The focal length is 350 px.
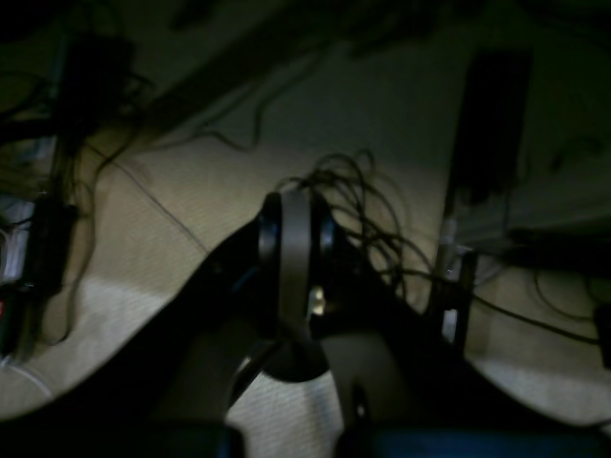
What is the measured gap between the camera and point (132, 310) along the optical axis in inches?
34.89

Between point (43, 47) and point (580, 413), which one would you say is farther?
point (43, 47)

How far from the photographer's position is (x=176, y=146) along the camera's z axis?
91.7cm

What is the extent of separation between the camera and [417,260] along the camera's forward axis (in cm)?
80.1

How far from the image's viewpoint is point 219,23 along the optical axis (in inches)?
36.95

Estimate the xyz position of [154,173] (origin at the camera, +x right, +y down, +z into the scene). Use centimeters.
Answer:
(-40.4, -14.9, 91.8)

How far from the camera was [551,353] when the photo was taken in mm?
739

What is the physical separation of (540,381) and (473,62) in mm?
730

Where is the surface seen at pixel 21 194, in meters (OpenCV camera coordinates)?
(-0.714, -0.085, 0.844)

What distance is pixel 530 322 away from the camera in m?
0.76

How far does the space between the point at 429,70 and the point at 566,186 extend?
58.6cm

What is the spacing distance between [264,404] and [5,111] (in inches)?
45.04

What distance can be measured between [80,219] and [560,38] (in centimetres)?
128.1

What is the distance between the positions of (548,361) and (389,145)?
22.89 inches

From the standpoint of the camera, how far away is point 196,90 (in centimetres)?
92.7

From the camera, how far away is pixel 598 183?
320mm

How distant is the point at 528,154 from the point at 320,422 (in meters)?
0.78

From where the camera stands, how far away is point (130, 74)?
0.96m

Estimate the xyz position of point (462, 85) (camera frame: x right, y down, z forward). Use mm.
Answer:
(368, -337, 824)
